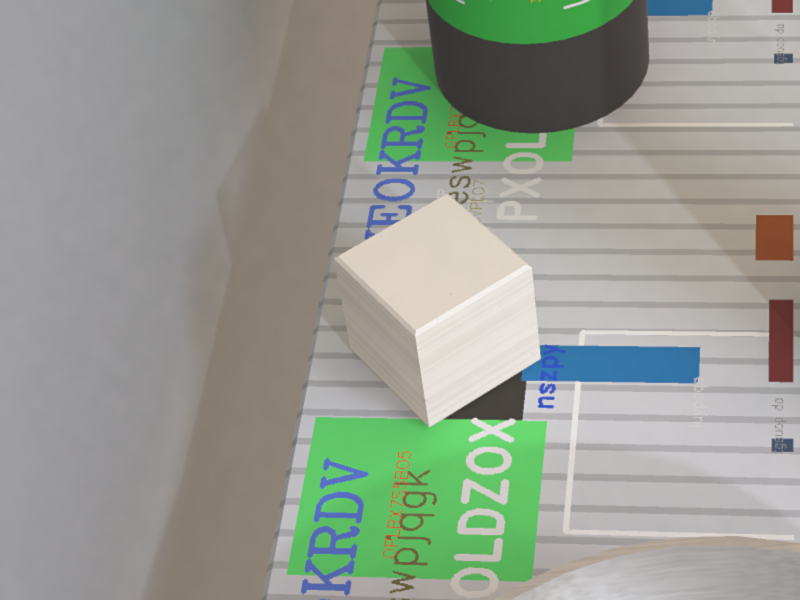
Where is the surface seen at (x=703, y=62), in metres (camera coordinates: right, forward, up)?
(0.106, 0.792, 0.083)

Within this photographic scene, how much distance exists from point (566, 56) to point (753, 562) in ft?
0.74

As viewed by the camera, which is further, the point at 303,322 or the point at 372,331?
the point at 303,322

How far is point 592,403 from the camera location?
690 mm

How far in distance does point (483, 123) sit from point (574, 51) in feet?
0.15

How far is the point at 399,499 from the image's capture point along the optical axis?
67.2cm

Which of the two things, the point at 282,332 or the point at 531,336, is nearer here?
the point at 531,336

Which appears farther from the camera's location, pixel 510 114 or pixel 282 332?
pixel 282 332

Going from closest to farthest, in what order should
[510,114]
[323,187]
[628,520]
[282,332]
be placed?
[628,520]
[510,114]
[282,332]
[323,187]

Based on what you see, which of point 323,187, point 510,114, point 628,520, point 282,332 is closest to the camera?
point 628,520

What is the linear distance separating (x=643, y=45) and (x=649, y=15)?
37mm

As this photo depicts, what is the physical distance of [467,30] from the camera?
0.75 meters

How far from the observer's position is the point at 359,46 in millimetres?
1051

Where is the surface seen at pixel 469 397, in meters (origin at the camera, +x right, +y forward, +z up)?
(0.021, 0.692, -0.030)

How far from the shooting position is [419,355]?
66.6 centimetres

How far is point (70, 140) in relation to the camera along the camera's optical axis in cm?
61.7

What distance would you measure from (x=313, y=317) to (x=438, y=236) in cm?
27.0

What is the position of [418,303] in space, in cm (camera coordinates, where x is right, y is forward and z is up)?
(0.5, 66.7, -0.1)

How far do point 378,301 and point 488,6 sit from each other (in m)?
0.12

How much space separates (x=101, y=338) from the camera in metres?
0.65

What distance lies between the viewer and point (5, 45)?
1.848 ft

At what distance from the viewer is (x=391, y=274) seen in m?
0.68

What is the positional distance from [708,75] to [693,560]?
0.25 metres
